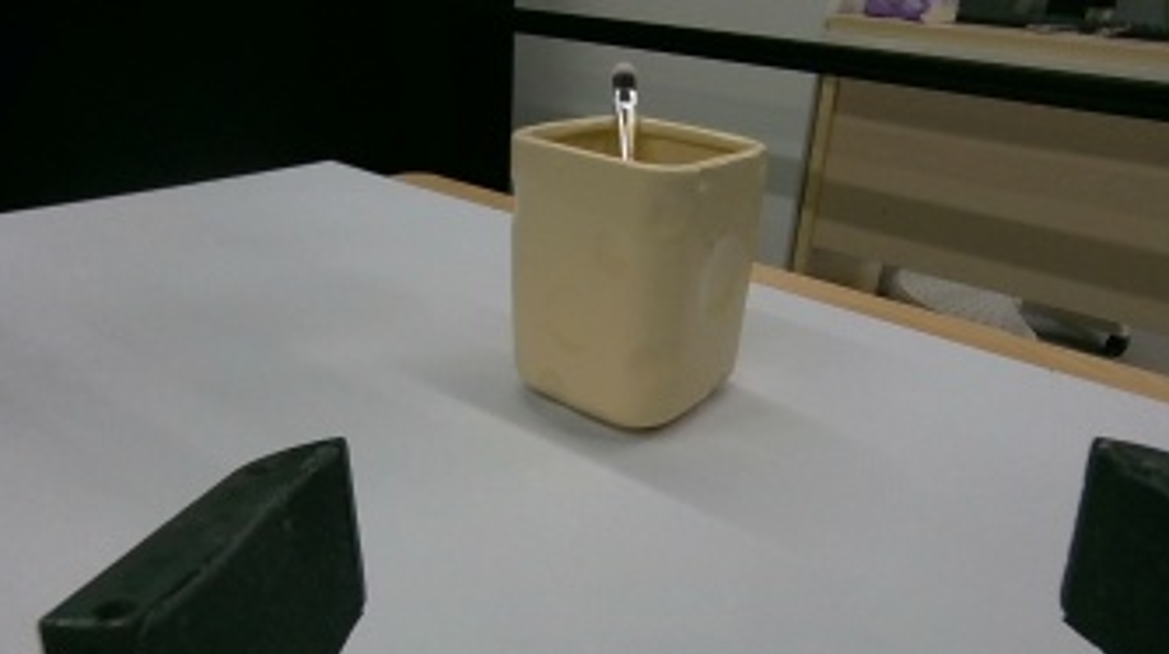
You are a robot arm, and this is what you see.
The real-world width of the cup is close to 3.7 inches.
